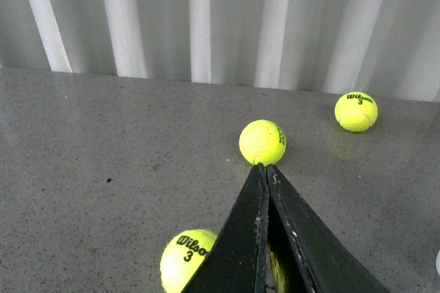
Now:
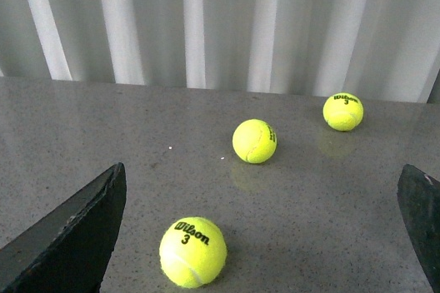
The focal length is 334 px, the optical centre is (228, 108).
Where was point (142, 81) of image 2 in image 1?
[145, 75]
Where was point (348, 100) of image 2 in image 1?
[362, 100]
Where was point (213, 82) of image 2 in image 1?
[219, 77]
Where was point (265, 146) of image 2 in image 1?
[274, 150]
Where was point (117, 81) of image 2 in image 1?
[119, 74]
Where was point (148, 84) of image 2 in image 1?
[151, 77]
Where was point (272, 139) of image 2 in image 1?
[281, 142]
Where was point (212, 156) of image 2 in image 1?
[217, 157]
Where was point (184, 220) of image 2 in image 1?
[187, 234]
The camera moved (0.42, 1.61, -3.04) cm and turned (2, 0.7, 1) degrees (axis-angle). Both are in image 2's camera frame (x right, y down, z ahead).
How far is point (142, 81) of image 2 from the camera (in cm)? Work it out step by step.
Match in image 1: (145, 75)
Lens distortion: small
Without the rotation = (145, 75) rotated by (-2, -0.7, -1) degrees = (140, 88)
Shift in y = 88 − 81 = 7 px, too small to triangulate
Depth by eye ≈ 71.4 cm
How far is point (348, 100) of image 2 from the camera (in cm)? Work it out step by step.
Match in image 1: (362, 100)
Lens distortion: small
Without the rotation = (362, 100) rotated by (-2, -0.7, -1) degrees = (357, 109)
Shift in x = 357 − 348 = 9 px, too small to triangulate
Depth by eye ≈ 58.0 cm
